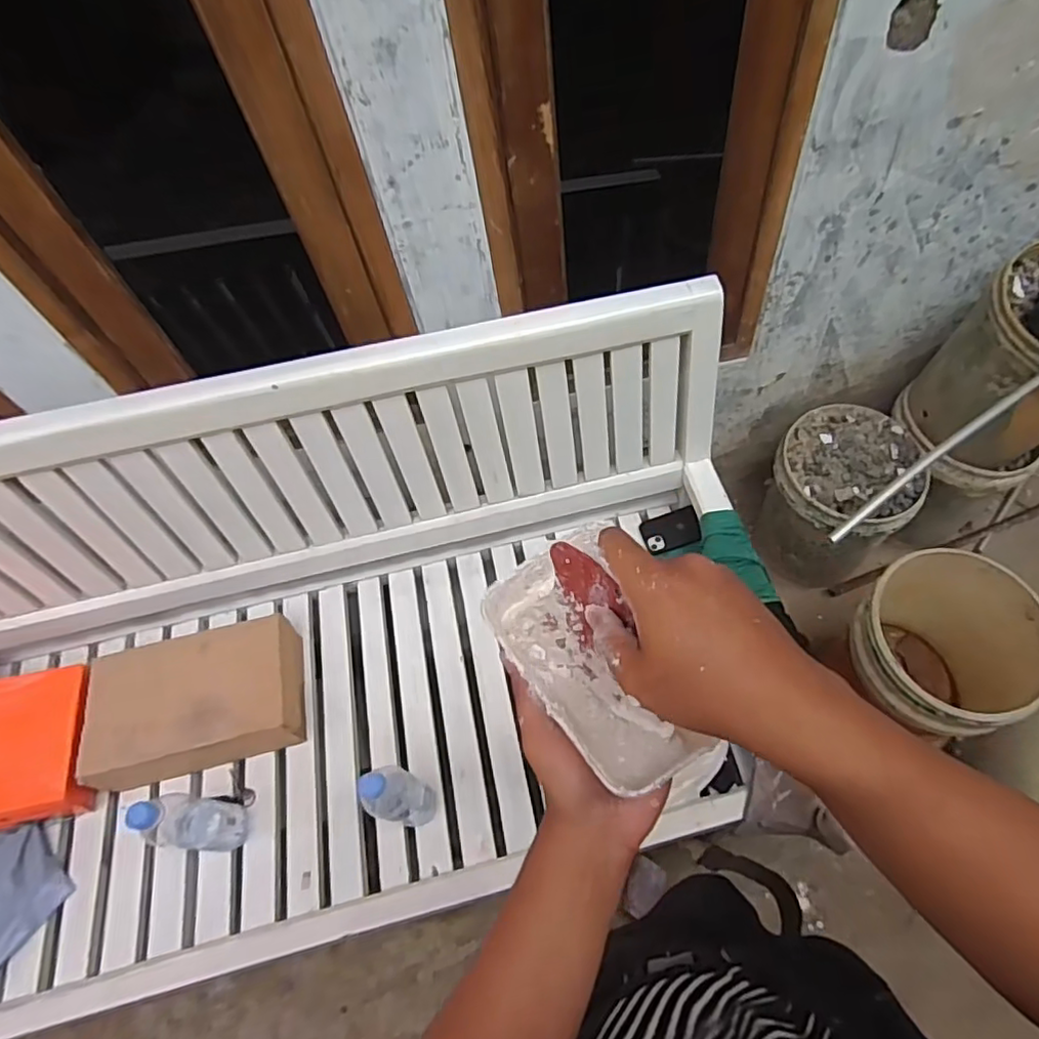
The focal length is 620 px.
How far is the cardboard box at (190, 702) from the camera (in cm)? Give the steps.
Endpoints: (81, 732), (305, 675)
Physical span ≈ 39.0 cm
Apparent span = sqrt((305 - 81)^2 + (732 - 675)^2) = 231 px
Depth = focal length * physical span / apparent span = 620 * 39.0 / 231 = 104.7 cm
